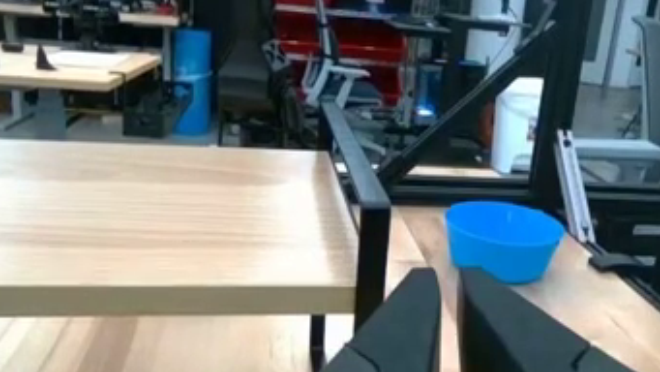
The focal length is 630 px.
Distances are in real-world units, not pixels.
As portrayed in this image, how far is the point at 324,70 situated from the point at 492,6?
44.46 inches

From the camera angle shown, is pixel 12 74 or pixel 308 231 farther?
pixel 12 74

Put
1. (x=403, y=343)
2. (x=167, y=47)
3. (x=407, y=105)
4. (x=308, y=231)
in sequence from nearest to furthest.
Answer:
(x=403, y=343)
(x=308, y=231)
(x=167, y=47)
(x=407, y=105)

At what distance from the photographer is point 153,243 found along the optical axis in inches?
10.28

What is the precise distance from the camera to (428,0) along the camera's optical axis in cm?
420.4

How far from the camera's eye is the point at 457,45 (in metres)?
3.501

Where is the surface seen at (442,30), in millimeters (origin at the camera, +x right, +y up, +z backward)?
(633, 872, -3468)

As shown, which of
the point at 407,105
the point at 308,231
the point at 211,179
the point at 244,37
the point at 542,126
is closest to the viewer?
the point at 308,231

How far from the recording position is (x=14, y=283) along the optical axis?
22.2 centimetres

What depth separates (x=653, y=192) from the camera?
834 mm

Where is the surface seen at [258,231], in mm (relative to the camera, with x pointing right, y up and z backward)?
(-30, -20, -277)

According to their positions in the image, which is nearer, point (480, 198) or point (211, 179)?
point (211, 179)

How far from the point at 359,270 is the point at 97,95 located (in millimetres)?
2164

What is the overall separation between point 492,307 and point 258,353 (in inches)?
15.39

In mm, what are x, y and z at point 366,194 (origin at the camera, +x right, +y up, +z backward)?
(14, -3, -225)

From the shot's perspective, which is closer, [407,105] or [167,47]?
[167,47]

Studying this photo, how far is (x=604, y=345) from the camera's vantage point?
0.482 meters

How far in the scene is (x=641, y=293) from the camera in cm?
57.9

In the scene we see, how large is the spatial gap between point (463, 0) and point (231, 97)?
3854 millimetres

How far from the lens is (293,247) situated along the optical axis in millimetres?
263

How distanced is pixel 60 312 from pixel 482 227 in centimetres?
54.6

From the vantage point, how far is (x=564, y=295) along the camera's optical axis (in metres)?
0.568

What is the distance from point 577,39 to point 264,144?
1.312ft
